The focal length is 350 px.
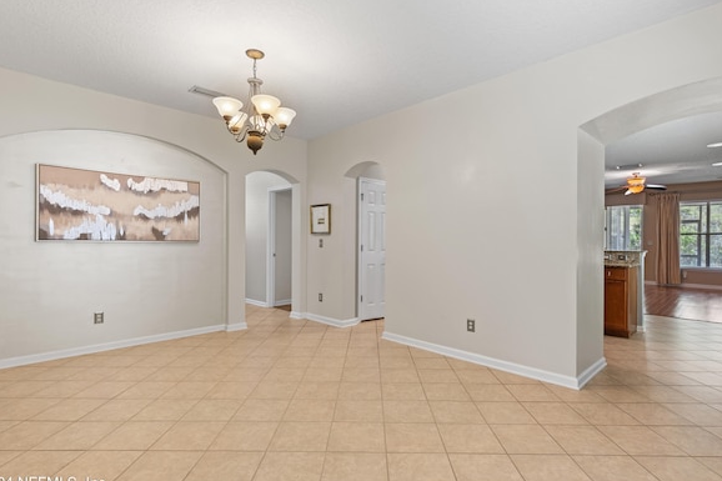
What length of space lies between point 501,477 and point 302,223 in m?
4.36

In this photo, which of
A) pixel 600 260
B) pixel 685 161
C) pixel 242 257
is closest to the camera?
pixel 600 260

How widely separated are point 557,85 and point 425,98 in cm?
135

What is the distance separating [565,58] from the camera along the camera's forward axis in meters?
2.95

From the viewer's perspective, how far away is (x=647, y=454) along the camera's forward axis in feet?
6.55

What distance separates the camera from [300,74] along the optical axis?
3.35 metres

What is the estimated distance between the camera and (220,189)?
486 cm

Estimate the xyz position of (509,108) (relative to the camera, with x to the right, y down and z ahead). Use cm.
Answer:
(140, -125, 332)

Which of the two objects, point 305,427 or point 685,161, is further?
point 685,161

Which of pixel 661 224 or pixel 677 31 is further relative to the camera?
pixel 661 224

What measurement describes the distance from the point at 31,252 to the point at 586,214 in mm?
5292

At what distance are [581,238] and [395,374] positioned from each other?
2030 millimetres

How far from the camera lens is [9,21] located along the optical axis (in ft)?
8.54

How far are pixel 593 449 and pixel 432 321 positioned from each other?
1980mm

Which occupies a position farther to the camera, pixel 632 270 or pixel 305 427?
pixel 632 270

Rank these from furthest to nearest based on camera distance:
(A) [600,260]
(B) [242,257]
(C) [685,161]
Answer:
(C) [685,161] → (B) [242,257] → (A) [600,260]

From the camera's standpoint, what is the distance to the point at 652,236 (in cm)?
967

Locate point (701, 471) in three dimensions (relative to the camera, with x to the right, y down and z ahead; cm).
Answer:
(180, 122, 184)

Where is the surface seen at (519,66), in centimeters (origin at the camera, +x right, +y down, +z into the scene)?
(143, -157, 317)

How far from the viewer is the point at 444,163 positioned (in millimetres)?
3844

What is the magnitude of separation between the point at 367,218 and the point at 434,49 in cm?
286

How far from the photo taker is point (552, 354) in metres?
3.03

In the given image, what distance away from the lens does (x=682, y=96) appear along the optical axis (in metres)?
2.57
